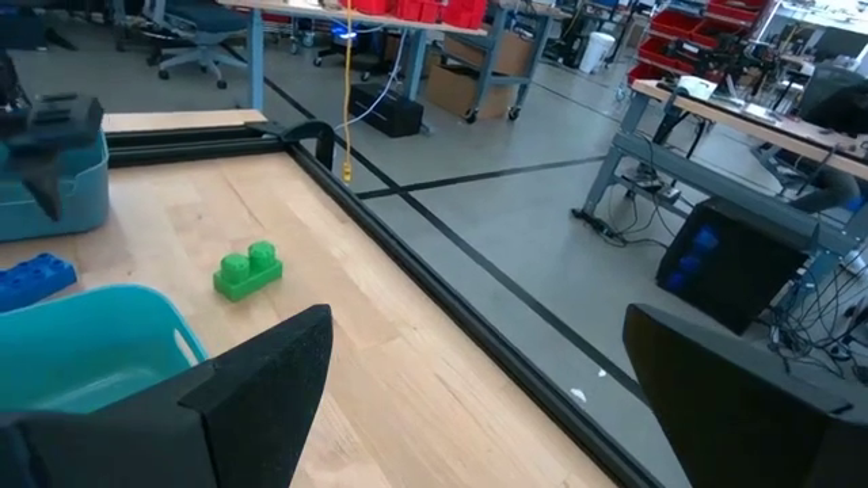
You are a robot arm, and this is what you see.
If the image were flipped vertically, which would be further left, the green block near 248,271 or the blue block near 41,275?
The blue block.

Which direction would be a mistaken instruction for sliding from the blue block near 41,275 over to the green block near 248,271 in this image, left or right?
Left.

